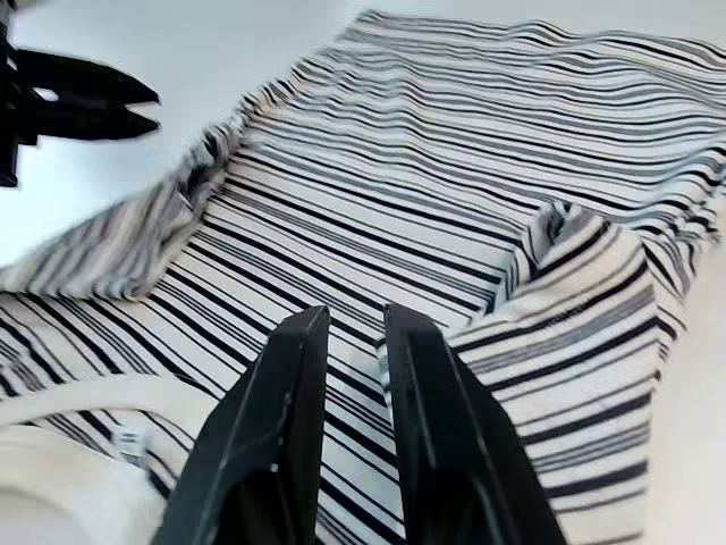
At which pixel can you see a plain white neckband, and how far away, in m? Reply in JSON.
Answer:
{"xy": [114, 393], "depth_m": 0.165}

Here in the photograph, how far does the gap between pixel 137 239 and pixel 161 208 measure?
25 mm

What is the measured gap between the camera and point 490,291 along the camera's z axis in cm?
16.1

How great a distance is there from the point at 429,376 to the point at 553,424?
0.080 m

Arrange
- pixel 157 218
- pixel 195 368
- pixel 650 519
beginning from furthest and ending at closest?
pixel 157 218 > pixel 195 368 > pixel 650 519

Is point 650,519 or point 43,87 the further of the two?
point 43,87

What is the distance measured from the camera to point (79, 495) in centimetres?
13.9

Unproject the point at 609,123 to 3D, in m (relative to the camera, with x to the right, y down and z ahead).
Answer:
(0.158, -0.108, 0.219)

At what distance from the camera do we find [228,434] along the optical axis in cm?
5.9

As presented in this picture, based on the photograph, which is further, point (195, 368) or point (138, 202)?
point (138, 202)

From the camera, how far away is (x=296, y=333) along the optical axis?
0.253 feet

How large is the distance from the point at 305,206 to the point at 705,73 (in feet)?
0.975

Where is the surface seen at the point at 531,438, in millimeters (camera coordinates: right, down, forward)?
(58, 50, 117)

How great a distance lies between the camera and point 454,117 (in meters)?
0.250

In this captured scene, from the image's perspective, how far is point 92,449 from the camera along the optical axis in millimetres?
150

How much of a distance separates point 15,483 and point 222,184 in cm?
19.6

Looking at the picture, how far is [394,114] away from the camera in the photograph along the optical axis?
10.29 inches

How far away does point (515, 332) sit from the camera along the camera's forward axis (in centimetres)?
13.5
